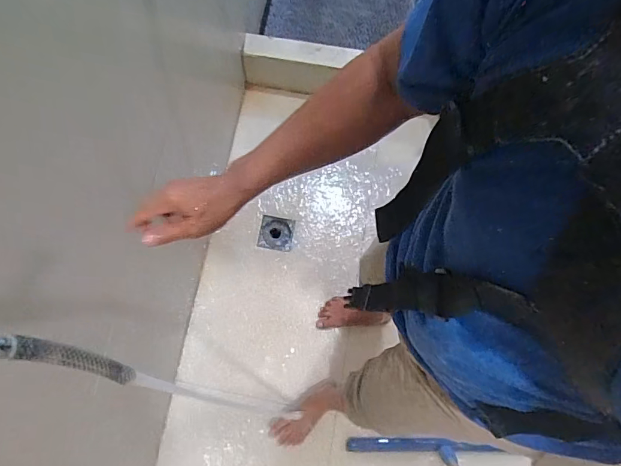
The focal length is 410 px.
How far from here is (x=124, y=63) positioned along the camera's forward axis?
131.6 cm

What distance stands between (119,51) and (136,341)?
3.056 ft

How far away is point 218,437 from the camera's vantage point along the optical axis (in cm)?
124.6

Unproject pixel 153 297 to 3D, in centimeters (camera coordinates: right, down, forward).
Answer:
(-51.6, 21.3, 129.3)

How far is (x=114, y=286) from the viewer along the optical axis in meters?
1.252

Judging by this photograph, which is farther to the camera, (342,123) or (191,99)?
(191,99)

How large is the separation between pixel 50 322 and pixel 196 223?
95.3cm

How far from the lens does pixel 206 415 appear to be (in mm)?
1240

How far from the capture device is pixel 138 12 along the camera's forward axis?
114.2 centimetres

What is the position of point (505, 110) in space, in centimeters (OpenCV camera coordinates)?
(10.7, -6.7, 23.4)

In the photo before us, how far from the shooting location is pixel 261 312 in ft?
4.451

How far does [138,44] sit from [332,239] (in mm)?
906

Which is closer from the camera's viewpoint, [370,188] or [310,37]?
[370,188]

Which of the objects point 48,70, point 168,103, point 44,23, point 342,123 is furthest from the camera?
point 168,103

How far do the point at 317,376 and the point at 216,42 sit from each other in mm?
1174

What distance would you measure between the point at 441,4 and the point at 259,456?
4.323 feet

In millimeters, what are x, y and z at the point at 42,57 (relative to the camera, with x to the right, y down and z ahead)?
(-851, -559, 1229)

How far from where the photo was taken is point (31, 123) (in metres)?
1.373

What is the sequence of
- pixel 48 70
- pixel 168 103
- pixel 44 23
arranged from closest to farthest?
pixel 44 23, pixel 48 70, pixel 168 103

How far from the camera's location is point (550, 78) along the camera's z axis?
21.3cm

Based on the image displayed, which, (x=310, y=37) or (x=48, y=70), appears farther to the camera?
(x=310, y=37)

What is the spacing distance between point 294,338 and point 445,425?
29.97 inches

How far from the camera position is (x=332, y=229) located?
1452 millimetres
